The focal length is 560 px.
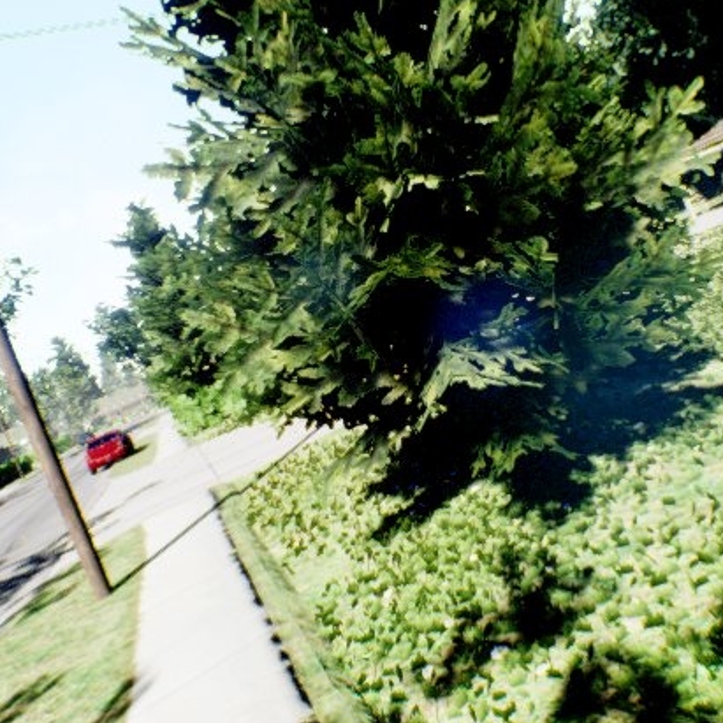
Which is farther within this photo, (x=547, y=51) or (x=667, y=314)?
(x=667, y=314)

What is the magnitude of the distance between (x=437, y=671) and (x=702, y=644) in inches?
61.5

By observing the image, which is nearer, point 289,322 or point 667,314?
point 289,322

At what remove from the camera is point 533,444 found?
3946 mm

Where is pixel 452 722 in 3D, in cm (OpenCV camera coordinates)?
(51, 195, 328)

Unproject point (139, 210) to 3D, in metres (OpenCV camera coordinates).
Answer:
(-11.57, -8.07, 29.61)

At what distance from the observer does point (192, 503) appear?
11487 mm

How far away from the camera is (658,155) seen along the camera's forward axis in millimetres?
4815

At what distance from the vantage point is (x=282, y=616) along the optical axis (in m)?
5.15

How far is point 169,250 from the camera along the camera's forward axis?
5.63 metres

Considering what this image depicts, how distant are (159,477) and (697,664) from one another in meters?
16.6

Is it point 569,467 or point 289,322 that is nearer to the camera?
point 289,322

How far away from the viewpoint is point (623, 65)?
40.6 m

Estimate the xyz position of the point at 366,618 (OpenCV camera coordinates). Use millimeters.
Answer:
(59, 2010, 4727)

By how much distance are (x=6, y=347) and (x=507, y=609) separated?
22.9 ft

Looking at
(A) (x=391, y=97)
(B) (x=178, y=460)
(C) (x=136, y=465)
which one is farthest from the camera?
(C) (x=136, y=465)

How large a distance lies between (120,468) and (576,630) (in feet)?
79.7

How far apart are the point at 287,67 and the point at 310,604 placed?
4.59 meters

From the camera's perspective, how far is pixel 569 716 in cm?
296

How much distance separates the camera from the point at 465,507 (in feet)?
18.8

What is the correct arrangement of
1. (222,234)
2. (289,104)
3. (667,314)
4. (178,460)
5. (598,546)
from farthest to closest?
(178,460)
(667,314)
(222,234)
(289,104)
(598,546)

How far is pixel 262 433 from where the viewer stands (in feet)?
59.0

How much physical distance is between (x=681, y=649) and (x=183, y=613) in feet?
15.9
